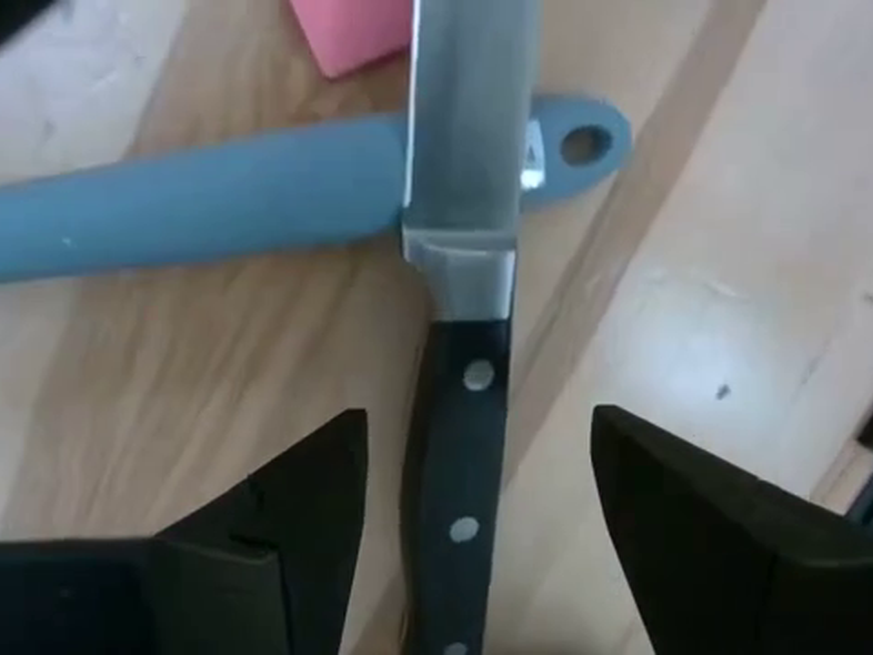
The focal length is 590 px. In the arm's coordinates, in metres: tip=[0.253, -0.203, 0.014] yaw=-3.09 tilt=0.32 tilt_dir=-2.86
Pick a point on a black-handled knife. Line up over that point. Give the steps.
Black-handled knife: pixel (461, 453)
Spot straight below the gripper: (478, 424)
Gap right in the picture ≈ -0.003 m
Gap up in the picture ≈ -0.006 m
Picture right, in the arm's axes = (cos(yaw), sin(yaw)) = (cos(-3.09), sin(-3.09)) = (-0.999, -0.052)
Picture up, in the arm's axes = (-sin(yaw), cos(yaw)) = (0.052, -0.999)
Move = gap right × picture right + gap up × picture up = -0.003 × (-0.999, -0.052) + (-0.006) × (0.052, -0.999) = (0.003, 0.006) m
Target = tip + move = (0.253, -0.203) + (0.003, 0.006) = (0.256, -0.197) m
Distance to move = √(0.003² + 0.006²) = 0.007 m
Lined up to begin with (within 0.02 m)? 0.007 < 0.02, so yes
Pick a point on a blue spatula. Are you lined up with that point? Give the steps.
Blue spatula: pixel (122, 208)
Spot straight below the gripper: (478, 424)
Gap right in the picture ≈ -0.058 m
Gap up in the picture ≈ 0.042 m
Picture right, in the arm's axes = (cos(yaw), sin(yaw)) = (cos(-3.09), sin(-3.09)) = (-0.999, -0.052)
Picture up, in the arm's axes = (-sin(yaw), cos(yaw)) = (0.052, -0.999)
Move = gap right × picture right + gap up × picture up = -0.058 × (-0.999, -0.052) + 0.042 × (0.052, -0.999) = (0.060, -0.039) m
Target = tip + move = (0.253, -0.203) + (0.060, -0.039) = (0.313, -0.242) m
Distance to move = √(0.060² + (-0.039)²) = 0.072 m
Lined up (within 0.02 m)? 0.072 ≥ 0.02, so no
